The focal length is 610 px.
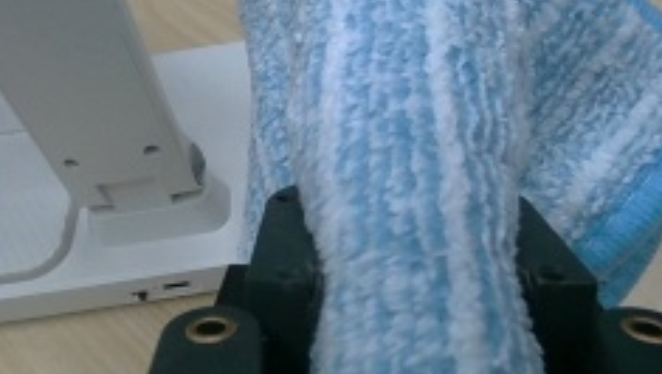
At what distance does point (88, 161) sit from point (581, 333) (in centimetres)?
15.3

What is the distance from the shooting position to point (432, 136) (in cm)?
8.2

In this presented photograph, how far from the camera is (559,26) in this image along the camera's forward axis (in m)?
0.11

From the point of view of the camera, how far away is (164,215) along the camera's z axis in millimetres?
204

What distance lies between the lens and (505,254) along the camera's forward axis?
76mm

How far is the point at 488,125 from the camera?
0.09 m

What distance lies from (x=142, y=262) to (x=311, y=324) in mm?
139

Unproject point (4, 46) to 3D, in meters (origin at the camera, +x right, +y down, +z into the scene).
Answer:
(-0.080, -0.035, 0.151)

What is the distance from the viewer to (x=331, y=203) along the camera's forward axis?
0.264 ft

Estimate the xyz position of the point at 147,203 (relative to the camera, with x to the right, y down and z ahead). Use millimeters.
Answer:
(-60, 6, 202)

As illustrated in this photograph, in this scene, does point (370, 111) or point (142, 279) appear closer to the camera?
point (370, 111)

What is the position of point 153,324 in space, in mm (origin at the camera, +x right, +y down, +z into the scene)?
(-58, 45, 201)

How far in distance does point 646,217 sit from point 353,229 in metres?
0.07

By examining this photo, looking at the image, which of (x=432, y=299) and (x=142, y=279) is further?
(x=142, y=279)

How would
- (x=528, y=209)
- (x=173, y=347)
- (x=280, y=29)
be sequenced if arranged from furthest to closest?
(x=280, y=29)
(x=528, y=209)
(x=173, y=347)

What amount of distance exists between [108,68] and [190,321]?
4.25 inches

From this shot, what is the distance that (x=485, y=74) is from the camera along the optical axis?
8.9cm

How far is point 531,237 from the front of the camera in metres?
0.08

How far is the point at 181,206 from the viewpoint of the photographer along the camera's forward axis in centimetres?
20.4

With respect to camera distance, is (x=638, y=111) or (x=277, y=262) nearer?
(x=277, y=262)

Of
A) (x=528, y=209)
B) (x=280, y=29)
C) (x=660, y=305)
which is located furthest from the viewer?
(x=660, y=305)

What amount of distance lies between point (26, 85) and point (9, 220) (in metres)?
0.07

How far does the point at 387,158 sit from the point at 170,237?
0.463 feet
